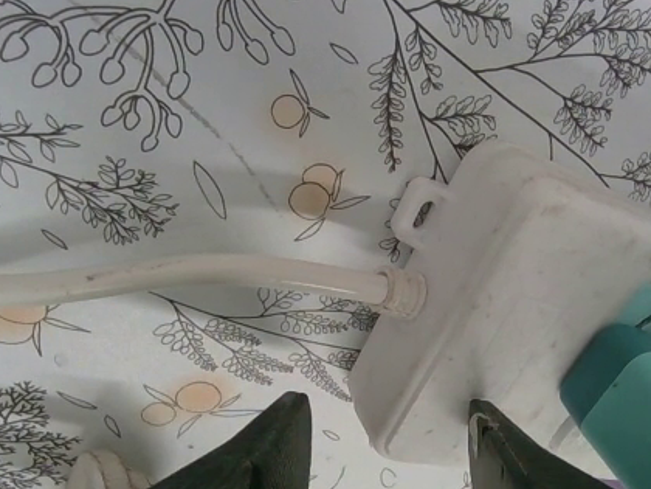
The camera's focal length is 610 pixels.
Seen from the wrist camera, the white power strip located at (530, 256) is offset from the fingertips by 1.2 in to the right.
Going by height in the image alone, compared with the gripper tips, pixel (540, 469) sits lower.
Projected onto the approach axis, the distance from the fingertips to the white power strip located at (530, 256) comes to 0.5 in.
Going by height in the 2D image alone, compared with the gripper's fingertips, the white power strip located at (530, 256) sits higher.
